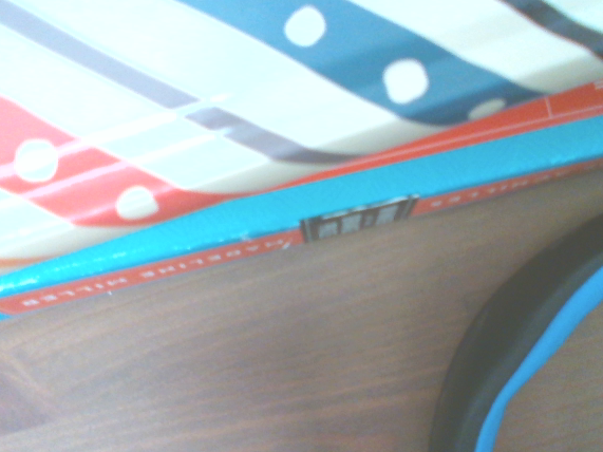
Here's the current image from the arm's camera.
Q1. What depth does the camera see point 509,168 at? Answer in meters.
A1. 0.123 meters.

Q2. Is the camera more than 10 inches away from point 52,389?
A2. No.

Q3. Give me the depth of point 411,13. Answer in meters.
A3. 0.079 meters.

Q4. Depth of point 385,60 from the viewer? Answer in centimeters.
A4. 8.0 centimeters.

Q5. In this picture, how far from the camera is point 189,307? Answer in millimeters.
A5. 155 millimeters.

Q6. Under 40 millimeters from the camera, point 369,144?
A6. No.

